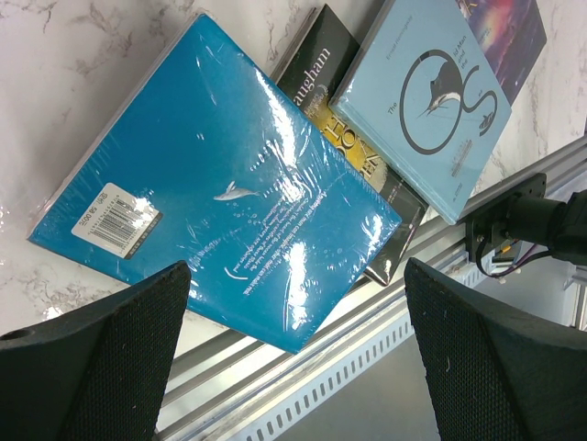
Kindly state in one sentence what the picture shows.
The picture shows a gripper positioned near a group of overlapping books on a marble-patterned surface.

Looking at this photo, what's the depth of the spot at pixel (51, 42)?
190 mm

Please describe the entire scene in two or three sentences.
Several books, some with a glossy plastic-like covering, lie overlapping on a white, marble-patterned surface. The most prominent is a large blue book with a barcode label, next to a dark book with yellow on its cover and a light blue book with a circular black design. Two dark gripper fingers appear at the bottom of the view, with a metal frame and a black cylindrical fixture beyond the edge of the surface.

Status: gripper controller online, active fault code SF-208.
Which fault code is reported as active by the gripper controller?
The active fault code is SF-208.

Could you figure out which of the spot at pixel (363, 365) and the teal book at (220, 210) is farther away?
the spot at pixel (363, 365)

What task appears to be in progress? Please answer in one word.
Grasping

